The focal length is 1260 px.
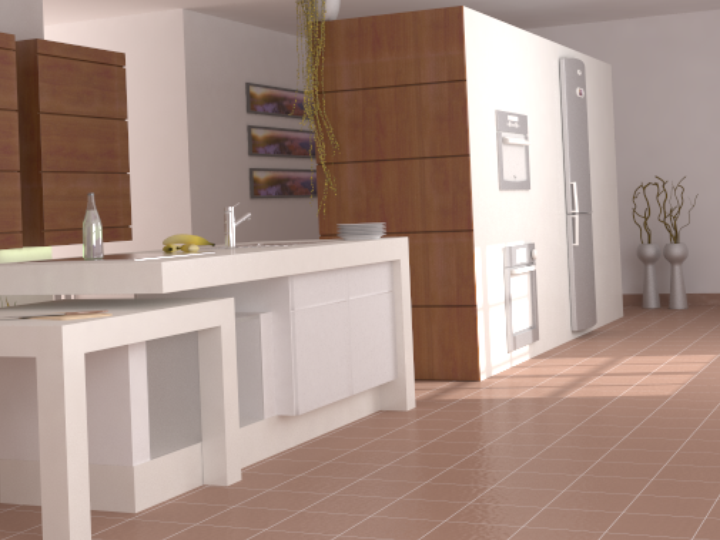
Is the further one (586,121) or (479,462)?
(586,121)

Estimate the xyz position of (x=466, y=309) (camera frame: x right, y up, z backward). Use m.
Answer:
(0.57, -0.21, -6.78)

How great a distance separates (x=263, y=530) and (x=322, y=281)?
156 centimetres

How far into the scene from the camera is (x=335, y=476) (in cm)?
452

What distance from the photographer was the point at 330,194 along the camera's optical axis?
705 centimetres

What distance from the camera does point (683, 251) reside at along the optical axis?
34.6 ft

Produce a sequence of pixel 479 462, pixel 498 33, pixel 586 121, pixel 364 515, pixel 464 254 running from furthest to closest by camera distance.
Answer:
pixel 586 121 > pixel 498 33 > pixel 464 254 > pixel 479 462 > pixel 364 515

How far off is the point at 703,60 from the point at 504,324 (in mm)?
4641

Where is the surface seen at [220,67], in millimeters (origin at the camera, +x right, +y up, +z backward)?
(-1100, 1593, -9834)

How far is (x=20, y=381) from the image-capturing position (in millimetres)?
4225

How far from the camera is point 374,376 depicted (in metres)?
5.64

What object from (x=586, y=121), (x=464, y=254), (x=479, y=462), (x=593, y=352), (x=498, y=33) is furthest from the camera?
(x=586, y=121)

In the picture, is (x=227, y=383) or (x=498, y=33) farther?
(x=498, y=33)

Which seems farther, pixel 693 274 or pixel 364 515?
pixel 693 274

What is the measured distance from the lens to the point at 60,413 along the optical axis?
11.8 ft

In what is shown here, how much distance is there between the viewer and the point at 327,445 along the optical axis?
5.12 meters

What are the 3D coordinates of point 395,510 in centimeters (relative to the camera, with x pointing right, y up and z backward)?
(11, -74, -399)

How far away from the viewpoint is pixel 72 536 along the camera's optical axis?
3.60 metres

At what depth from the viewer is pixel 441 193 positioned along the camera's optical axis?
679 cm

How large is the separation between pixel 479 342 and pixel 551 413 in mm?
1171

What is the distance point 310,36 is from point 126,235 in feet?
6.20

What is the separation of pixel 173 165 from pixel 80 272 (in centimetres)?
541

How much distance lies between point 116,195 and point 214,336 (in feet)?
12.0
